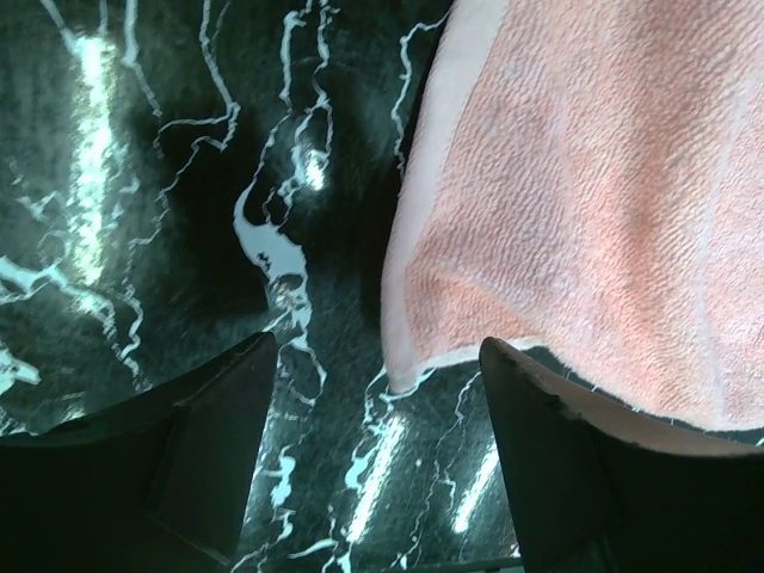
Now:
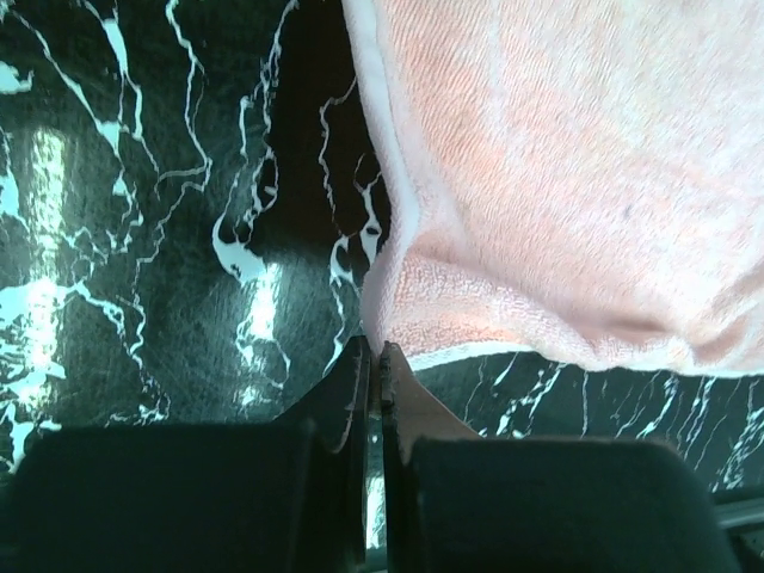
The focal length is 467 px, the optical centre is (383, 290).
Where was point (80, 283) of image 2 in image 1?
[53, 267]
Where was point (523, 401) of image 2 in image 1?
hidden
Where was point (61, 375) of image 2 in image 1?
[34, 378]
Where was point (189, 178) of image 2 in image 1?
[204, 130]
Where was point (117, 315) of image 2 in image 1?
[104, 310]
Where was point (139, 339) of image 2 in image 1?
[133, 340]
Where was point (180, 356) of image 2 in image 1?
[187, 362]
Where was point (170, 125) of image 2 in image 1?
[178, 48]
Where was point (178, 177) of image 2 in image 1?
[189, 127]
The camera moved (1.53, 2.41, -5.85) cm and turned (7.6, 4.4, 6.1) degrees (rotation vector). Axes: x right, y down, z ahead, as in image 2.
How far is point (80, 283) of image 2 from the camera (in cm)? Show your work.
In image 1: (53, 267)
Lens distortion: small
With the camera's turn undone = (53, 267) rotated by (-7.6, -4.4, -6.1) degrees = (-4, 369)
Disparity in y = 369 - 283 = 86 px
Pixels from centre = 369 - 290 = 79 px
Depth = (focal length · move down - pixels from centre · move ahead) / disparity = (467 · 2.41 - 79 · (-5.85)) / 86 = (1125.47 - (-462.15)) / 86 = 1587.62 / 86 = 18.5 cm
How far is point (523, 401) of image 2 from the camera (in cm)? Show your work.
In image 1: hidden, so can't triangulate
Estimated depth ≈ 31.1 cm
